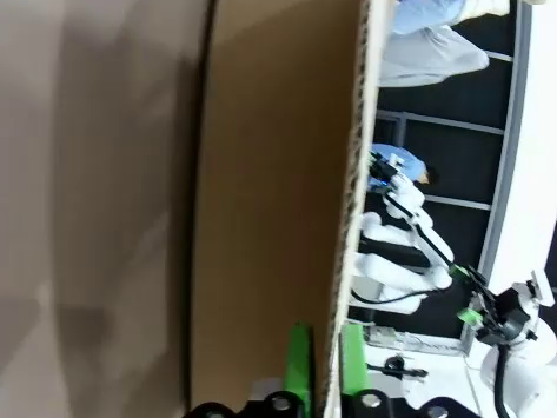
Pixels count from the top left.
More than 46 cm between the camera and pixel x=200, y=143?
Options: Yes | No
No

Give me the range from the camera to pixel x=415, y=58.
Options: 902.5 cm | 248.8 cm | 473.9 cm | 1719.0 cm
248.8 cm

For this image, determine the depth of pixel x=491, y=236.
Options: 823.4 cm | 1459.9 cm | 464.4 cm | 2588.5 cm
464.4 cm

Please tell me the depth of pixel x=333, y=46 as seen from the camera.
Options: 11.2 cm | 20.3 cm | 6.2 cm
20.3 cm

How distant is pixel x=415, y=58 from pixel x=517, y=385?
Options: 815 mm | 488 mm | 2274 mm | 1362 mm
2274 mm

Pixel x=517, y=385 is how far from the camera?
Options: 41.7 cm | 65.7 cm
65.7 cm

